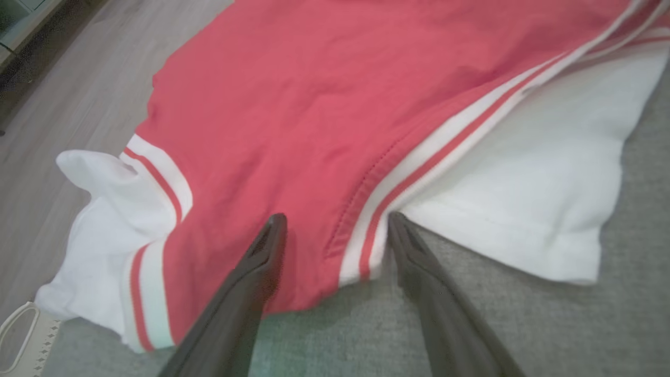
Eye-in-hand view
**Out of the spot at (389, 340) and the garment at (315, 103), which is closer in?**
the spot at (389, 340)

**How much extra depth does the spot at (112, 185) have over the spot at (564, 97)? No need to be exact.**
approximately 0.04 m

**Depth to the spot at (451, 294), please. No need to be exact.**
approximately 0.07 m

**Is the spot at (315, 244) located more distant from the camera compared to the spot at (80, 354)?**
no

